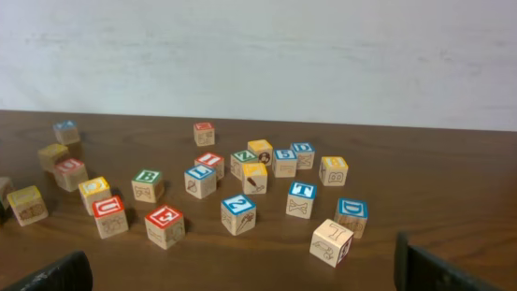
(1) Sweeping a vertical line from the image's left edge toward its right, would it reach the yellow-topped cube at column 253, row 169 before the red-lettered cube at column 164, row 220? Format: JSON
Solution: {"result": "no"}
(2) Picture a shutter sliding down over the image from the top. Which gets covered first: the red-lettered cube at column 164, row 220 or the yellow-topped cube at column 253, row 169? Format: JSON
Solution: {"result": "the yellow-topped cube"}
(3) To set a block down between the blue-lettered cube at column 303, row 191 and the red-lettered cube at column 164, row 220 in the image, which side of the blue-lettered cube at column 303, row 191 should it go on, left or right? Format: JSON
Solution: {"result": "left"}
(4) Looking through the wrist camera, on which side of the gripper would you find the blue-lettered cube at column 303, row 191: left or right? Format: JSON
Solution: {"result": "right"}
